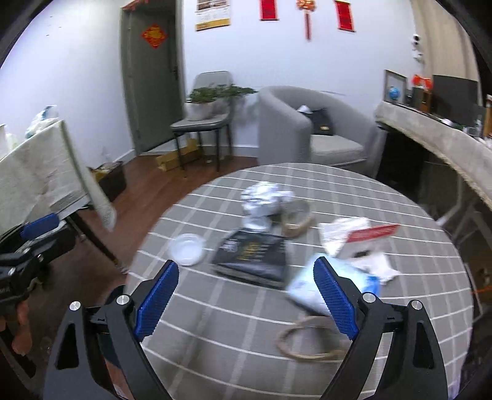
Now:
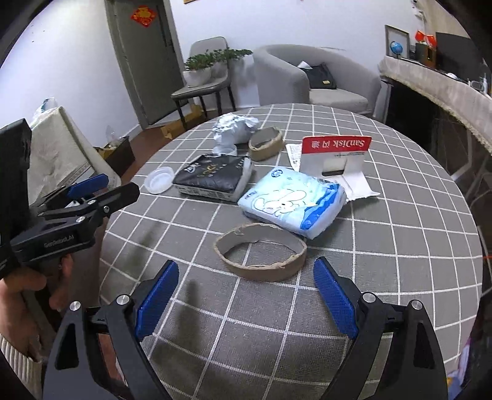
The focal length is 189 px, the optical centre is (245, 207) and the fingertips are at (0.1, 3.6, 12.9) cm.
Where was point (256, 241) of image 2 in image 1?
[308, 327]
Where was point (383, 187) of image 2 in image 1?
[399, 262]
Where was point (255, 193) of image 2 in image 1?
[304, 283]
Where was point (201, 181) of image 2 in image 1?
[247, 266]
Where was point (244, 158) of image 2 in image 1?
[283, 239]
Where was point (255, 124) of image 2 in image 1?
[290, 198]
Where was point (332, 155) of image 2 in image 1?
[364, 242]
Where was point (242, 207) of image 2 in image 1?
[291, 296]
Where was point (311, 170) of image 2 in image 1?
[344, 253]
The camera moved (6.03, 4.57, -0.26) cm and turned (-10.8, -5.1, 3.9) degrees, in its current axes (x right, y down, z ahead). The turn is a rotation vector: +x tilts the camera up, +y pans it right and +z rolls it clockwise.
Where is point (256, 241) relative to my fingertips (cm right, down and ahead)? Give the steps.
In image 1: (308, 327)
Lens distortion: too large to triangulate
Depth by eye: about 14.7 cm
Right of the camera = (x - centre x) * depth / focal length = (256 - 245) * 14.7 / 189 = 0.9 cm
Down from the camera = (y - centre y) * depth / focal length = (241 - 207) * 14.7 / 189 = 2.6 cm
Offset = (right, down, depth) - fingertips = (0.9, 2.6, 14.7) - (0.1, 3.6, 12.9) = (0.8, -1.0, 1.8) cm
Would the fingertips close on that exact spot? no
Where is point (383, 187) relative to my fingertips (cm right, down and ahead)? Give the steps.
In image 1: (399, 262)
Lens distortion: too large to triangulate
Depth by eye: about 16.4 cm
Right of the camera: about 15.0 cm
Down from the camera: about -2.2 cm
Offset = (right, down, depth) - fingertips = (15.0, -2.2, 16.4) - (0.1, 3.6, 12.9) = (14.9, -5.8, 3.5) cm
Would the fingertips close on that exact spot? no
